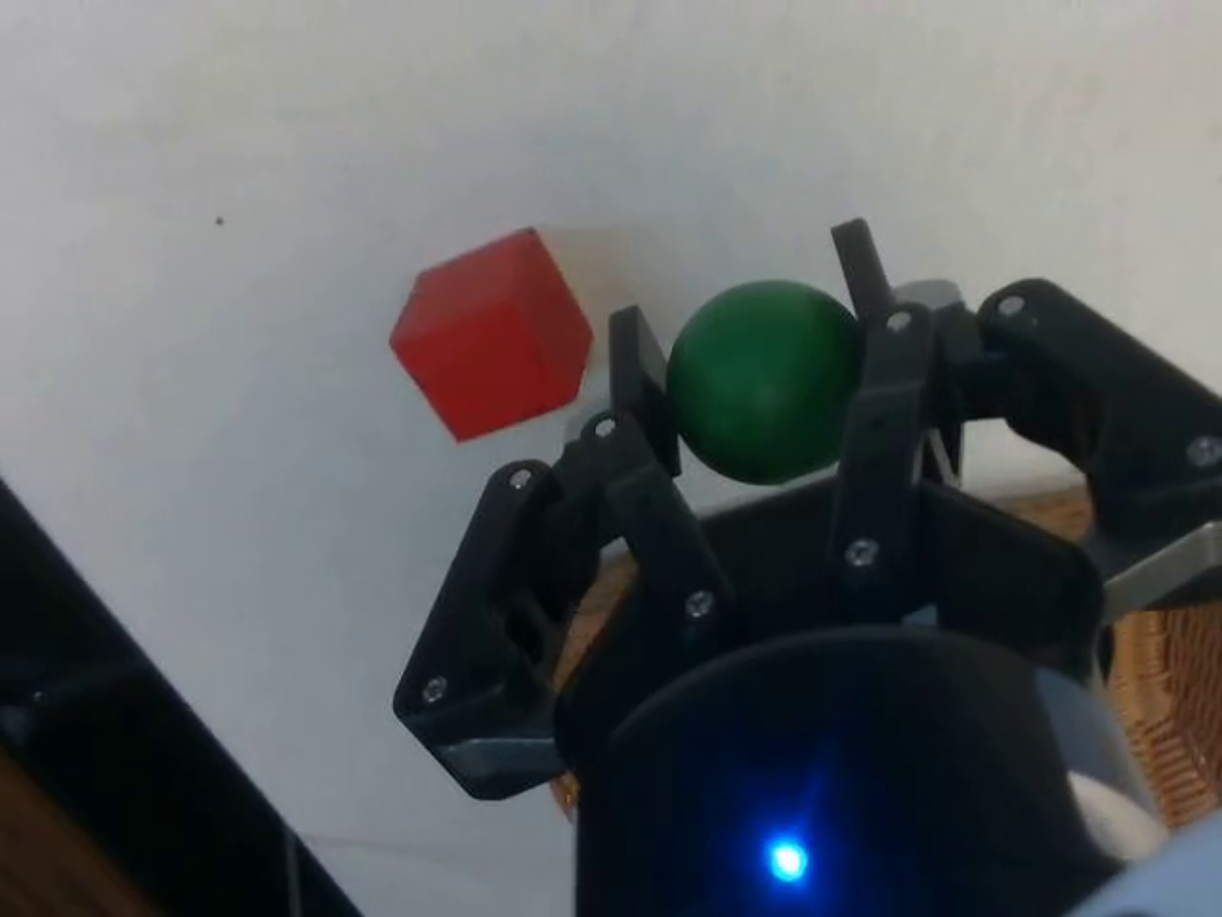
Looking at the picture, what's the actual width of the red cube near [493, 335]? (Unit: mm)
66 mm

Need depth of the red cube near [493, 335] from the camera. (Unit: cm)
38.8 cm

